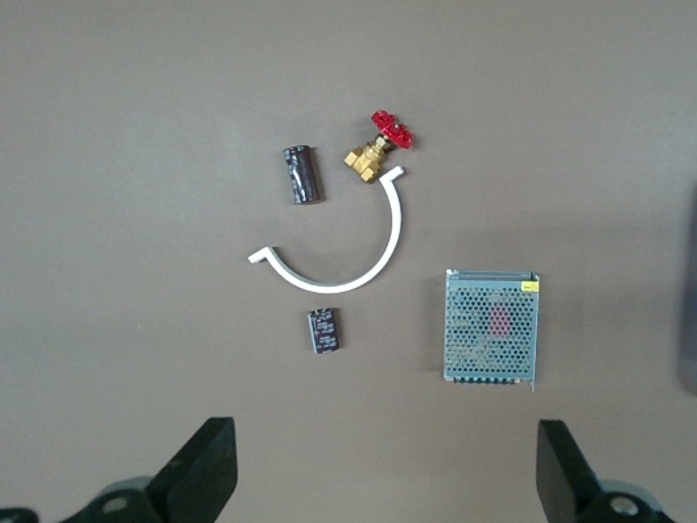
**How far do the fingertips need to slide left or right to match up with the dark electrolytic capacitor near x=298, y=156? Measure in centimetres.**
Left: 12.1 cm.

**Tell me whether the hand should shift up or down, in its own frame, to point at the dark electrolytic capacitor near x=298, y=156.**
Up.

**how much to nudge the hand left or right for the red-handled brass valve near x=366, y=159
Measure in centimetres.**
Left: 4.7 cm.

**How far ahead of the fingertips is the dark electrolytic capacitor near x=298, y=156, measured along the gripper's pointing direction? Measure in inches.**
16.0 in.

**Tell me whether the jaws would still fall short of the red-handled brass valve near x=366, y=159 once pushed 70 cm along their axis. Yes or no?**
No.

